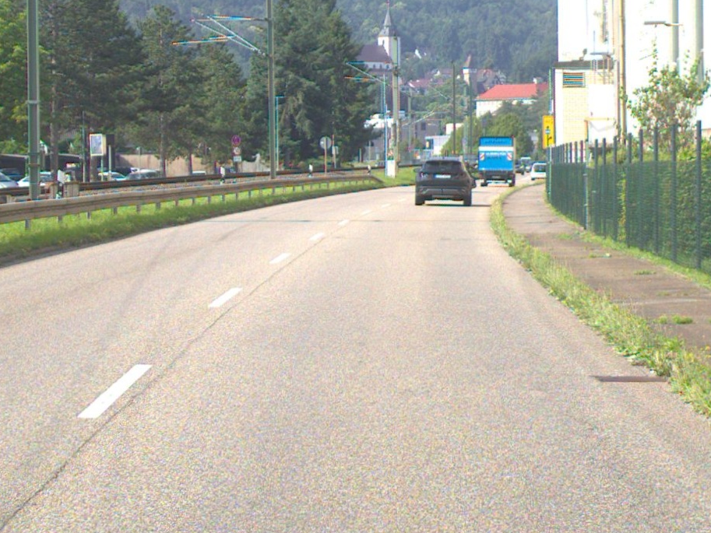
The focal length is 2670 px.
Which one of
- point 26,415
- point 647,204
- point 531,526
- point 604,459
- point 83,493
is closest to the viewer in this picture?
point 531,526

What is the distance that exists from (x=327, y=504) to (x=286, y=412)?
4178 millimetres

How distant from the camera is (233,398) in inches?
673

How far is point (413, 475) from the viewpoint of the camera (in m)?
13.1

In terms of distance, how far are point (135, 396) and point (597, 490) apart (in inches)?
205

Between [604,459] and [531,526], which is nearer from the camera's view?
[531,526]

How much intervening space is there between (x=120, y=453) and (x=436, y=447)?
173 centimetres

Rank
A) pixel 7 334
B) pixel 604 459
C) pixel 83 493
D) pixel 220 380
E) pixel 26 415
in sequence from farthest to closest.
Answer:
1. pixel 7 334
2. pixel 220 380
3. pixel 26 415
4. pixel 604 459
5. pixel 83 493

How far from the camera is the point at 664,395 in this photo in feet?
57.8

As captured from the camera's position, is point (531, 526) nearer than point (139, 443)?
Yes

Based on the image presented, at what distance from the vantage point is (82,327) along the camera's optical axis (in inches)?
946

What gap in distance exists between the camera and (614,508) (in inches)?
466

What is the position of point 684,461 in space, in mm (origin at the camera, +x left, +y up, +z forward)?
(-1702, -1001, 13811)

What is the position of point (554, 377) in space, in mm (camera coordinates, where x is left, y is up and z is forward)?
(-1418, -791, 19111)

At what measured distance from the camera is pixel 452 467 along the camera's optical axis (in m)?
13.6

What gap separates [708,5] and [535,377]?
5532 cm

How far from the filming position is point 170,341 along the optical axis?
22.1 metres

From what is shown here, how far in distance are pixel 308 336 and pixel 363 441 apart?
8.54 metres

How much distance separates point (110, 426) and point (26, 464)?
1971mm

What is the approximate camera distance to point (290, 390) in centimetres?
1780

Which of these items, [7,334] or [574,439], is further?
[7,334]

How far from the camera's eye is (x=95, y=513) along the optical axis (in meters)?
11.7

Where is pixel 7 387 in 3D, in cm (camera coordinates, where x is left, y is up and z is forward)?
(228, -79, 1754)
